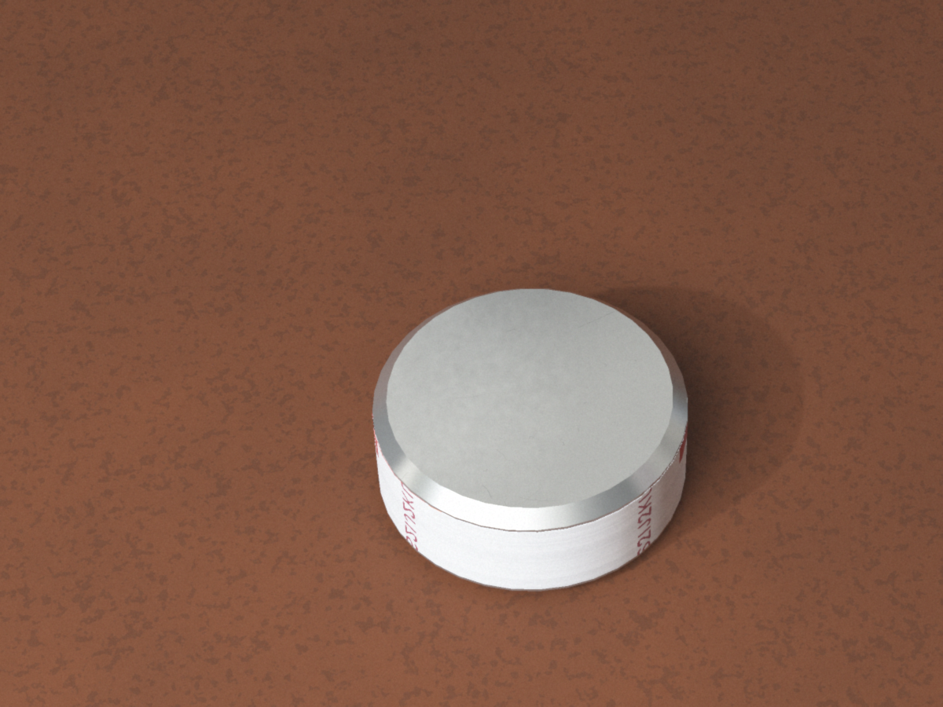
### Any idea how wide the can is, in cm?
Approx. 8.3 centimeters.

